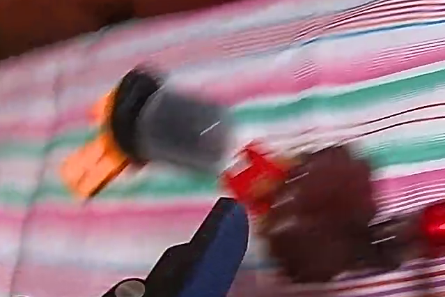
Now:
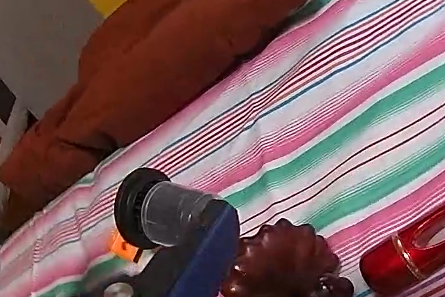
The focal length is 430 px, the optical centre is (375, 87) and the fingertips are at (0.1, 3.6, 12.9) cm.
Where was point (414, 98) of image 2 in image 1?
out of view
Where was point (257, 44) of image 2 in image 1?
out of view
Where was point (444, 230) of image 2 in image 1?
out of view
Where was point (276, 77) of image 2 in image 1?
[342, 7]
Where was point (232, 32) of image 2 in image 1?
out of view
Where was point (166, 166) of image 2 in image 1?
[188, 55]
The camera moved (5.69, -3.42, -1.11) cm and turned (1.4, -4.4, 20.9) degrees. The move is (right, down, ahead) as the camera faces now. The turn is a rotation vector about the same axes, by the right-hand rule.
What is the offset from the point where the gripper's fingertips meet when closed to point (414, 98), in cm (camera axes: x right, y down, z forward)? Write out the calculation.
Match in image 1: out of view, so can't triangulate
Depth by eye ≈ 25.3 cm
Right of the camera = (x - centre x) * depth / focal length = (414 - 375) * 25.3 / 430 = 2.3 cm
Down from the camera = (y - centre y) * depth / focal length = (98 - 87) * 25.3 / 430 = 0.6 cm
Offset = (right, down, depth) - fingertips = (2.3, 0.6, 25.3) - (0.1, 3.6, 12.9) = (2.2, -3.0, 12.4) cm
Would closing now pinch that exact spot? no
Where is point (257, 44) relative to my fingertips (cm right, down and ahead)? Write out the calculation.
Match in image 1: out of view, so can't triangulate
Depth by eye ≈ 34.5 cm
Right of the camera ≈ -9.8 cm
Down from the camera ≈ -3.6 cm
Offset = (right, down, depth) - fingertips = (-9.8, -3.6, 34.5) - (0.1, 3.6, 12.9) = (-9.9, -7.2, 21.6) cm
Would closing now pinch that exact spot? no
